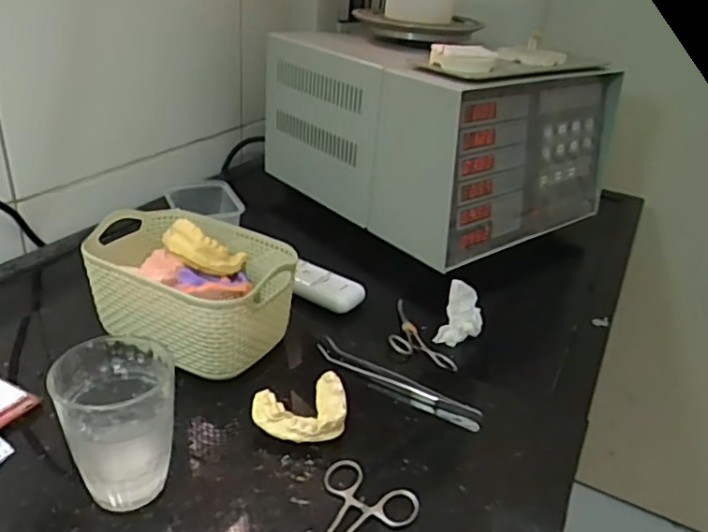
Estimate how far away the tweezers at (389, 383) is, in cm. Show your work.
Opposite edges: (316, 345), (480, 425)
Physical size parallel to the image plane ≈ 15.2 cm
Size in the image = √((480 - 316)² + (425 - 345)²) = 182 px
Focal length ≈ 590 px
Depth = focal length · physical size / size in the image = 590 · 15.2 / 182 = 49.3 cm
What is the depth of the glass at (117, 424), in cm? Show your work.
Opposite edges: (110, 335), (110, 511)
Physical size parallel to the image plane ≈ 10.9 cm
Size in the image = 511 - 335 = 176 px
Depth = focal length · physical size / size in the image = 590 · 10.9 / 176 = 36.5 cm
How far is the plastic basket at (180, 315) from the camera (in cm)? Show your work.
Opposite edges: (80, 252), (297, 253)
Physical size parallel to the image plane ≈ 18.8 cm
Size in the image = √((297 - 80)² + (253 - 252)²) = 217 px
Depth = focal length · physical size / size in the image = 590 · 18.8 / 217 = 51.1 cm
